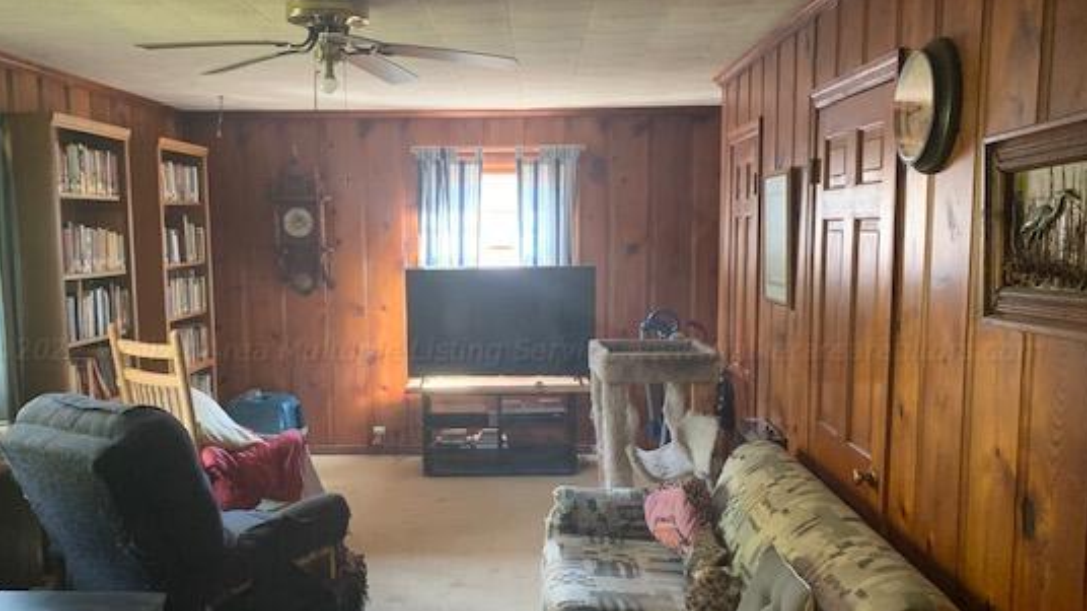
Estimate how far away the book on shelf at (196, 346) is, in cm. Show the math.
Edge pixels: (190, 324), (199, 362)
Real span ≈ 24.4 cm
Apparent span = √((199 - 190)² + (362 - 324)²) = 39 px
Focal length ≈ 990 px
Distance from the camera = focal length × real span / apparent span = 990 × 24.4 / 39 = 619.4 cm
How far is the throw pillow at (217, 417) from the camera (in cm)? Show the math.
Edge pixels: (192, 386), (261, 441)
Real span ≈ 40.6 cm
Apparent span = √((261 - 192)² + (441 - 386)²) = 88 px
Distance from the camera = focal length × real span / apparent span = 990 × 40.6 / 88 = 456.8 cm
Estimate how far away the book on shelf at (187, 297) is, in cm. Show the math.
Edge pixels: (193, 270), (192, 315)
Real span ≈ 27.2 cm
Apparent span = √((193 - 192)² + (315 - 270)²) = 45 px
Distance from the camera = focal length × real span / apparent span = 990 × 27.2 / 45 = 598.4 cm
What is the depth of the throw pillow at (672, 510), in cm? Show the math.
Edge pixels: (679, 481), (679, 549)
Real span ≈ 23.5 cm
Apparent span = 549 - 481 = 68 px
Distance from the camera = focal length × real span / apparent span = 990 × 23.5 / 68 = 342.1 cm
